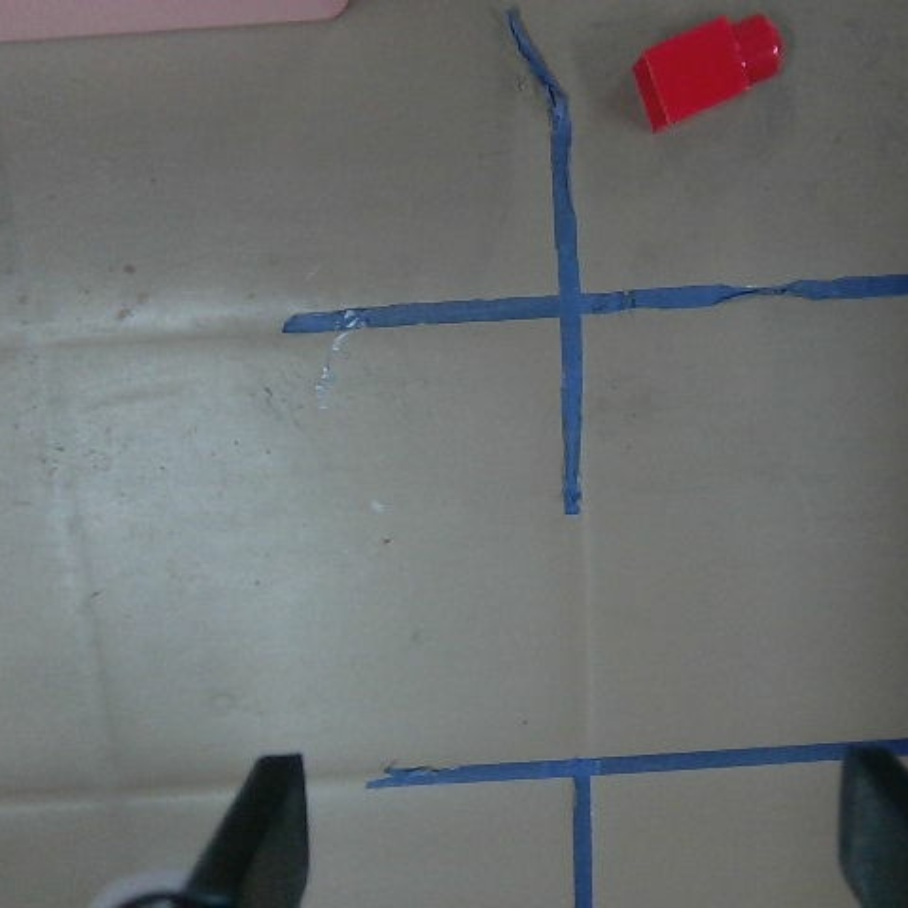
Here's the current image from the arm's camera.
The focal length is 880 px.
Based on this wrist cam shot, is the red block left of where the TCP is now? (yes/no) No
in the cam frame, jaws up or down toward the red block Needs to go up.
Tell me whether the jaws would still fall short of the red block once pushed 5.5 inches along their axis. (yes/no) Yes
